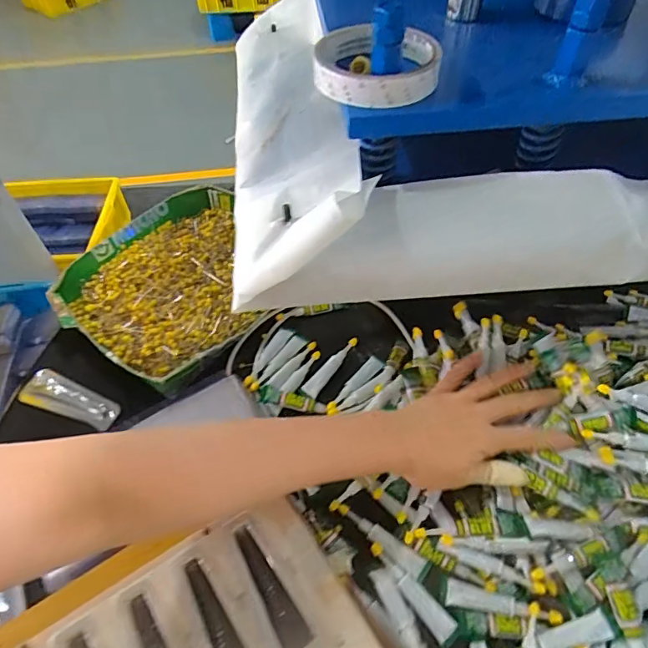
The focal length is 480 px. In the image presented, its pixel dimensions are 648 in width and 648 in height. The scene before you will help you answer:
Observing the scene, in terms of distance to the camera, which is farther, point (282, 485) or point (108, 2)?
point (108, 2)

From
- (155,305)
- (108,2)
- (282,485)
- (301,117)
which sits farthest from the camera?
(108,2)

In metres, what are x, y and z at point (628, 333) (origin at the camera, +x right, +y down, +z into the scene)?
(0.316, 0.010, 0.494)

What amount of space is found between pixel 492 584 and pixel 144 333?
371 millimetres

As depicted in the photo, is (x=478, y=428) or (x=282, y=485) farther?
(x=478, y=428)

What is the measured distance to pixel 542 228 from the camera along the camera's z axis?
0.345m

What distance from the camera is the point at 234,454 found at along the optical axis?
0.997 ft

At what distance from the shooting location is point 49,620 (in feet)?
1.069

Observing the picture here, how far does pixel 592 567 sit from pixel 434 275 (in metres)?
0.242

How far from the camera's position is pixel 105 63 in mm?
1862

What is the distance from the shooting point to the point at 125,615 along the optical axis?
328 mm

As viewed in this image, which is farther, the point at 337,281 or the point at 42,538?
the point at 337,281

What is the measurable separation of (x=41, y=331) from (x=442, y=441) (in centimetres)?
64.6

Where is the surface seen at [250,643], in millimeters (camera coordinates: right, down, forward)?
(-49, 212, 316)

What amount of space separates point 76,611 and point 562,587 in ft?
1.142

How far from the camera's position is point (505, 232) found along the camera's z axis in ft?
1.130

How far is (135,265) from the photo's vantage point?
1.704 feet

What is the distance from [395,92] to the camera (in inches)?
12.02

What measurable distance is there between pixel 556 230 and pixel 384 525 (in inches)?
10.38

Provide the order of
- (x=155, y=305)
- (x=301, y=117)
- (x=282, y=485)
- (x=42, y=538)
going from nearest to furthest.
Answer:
(x=42, y=538), (x=282, y=485), (x=301, y=117), (x=155, y=305)

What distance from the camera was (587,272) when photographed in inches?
14.11

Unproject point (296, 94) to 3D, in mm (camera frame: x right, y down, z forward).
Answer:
(-25, -213, 444)

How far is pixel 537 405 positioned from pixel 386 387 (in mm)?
130
